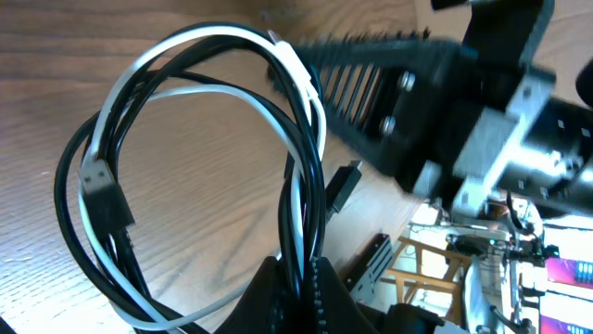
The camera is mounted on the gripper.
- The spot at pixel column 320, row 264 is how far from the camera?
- roughly 8.6 centimeters
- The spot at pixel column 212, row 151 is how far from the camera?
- roughly 32.2 centimeters
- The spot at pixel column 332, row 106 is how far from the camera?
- roughly 14.7 centimeters
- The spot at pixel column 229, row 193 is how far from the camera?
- roughly 34.1 centimeters
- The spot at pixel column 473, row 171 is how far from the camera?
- roughly 12.3 centimeters
